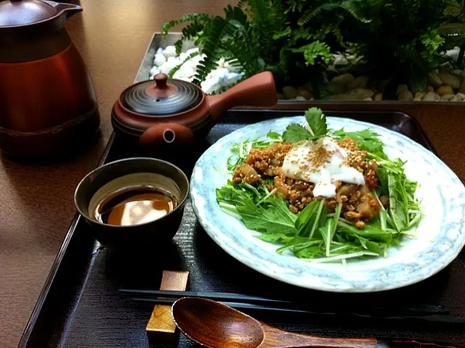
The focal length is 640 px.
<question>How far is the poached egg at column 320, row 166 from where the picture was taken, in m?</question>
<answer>0.546 m or so.</answer>
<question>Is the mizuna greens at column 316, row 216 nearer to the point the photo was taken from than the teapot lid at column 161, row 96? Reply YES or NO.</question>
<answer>YES</answer>
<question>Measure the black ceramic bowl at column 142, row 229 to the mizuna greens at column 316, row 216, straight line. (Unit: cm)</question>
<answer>Around 14.4 cm, point to point.</answer>
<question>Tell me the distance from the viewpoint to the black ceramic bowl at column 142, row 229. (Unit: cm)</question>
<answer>48.1 cm from the camera.</answer>
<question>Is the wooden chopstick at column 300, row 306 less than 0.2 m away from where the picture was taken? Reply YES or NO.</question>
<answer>NO</answer>
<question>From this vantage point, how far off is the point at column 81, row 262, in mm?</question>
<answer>Estimated at 519 mm.</answer>
